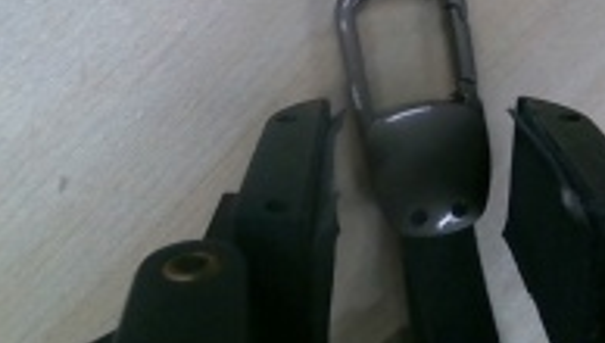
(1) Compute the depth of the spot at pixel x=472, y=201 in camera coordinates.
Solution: It's roughly 9 cm from the lens.
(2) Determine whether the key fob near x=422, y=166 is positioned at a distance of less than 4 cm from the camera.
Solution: No
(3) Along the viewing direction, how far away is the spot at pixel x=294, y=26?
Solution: It's about 11 cm away.
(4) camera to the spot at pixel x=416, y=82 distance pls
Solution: Close to 11 cm.
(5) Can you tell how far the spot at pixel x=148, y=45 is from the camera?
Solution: It's 11 cm away.
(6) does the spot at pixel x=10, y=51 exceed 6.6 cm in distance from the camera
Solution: Yes
